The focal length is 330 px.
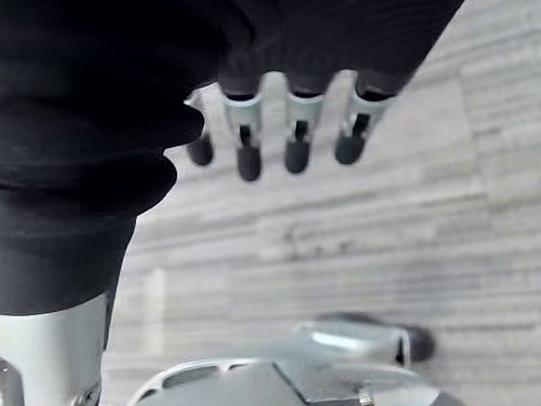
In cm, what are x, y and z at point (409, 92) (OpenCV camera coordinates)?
(24.6, -19.5, 57.7)

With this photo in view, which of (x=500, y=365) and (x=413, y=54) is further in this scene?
(x=500, y=365)

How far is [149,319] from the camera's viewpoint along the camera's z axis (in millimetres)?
697

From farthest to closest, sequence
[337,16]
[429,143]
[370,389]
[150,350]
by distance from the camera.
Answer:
[150,350], [429,143], [370,389], [337,16]

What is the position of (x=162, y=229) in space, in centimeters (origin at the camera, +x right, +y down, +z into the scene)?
(-24.1, 5.9, 73.7)

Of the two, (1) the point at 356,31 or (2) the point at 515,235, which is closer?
(1) the point at 356,31

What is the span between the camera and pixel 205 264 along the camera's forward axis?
0.671m

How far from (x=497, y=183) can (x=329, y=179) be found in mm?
261

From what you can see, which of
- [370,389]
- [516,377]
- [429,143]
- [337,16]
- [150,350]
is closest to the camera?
[337,16]

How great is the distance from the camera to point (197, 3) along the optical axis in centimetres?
4.7

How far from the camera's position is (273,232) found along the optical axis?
0.625 meters

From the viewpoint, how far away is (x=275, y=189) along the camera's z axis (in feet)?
2.115

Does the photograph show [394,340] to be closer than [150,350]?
Yes

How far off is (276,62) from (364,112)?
107 millimetres

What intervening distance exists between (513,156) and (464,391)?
1.163ft

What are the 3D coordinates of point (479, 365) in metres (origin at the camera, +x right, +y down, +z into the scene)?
(0.297, 0.231, 0.451)

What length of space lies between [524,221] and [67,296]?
1.880ft

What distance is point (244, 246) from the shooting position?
64.4 centimetres

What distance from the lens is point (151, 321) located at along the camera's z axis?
0.693m

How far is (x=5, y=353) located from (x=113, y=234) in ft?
0.136

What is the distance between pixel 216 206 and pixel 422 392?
1.903 feet

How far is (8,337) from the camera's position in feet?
0.249

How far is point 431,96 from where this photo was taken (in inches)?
22.07
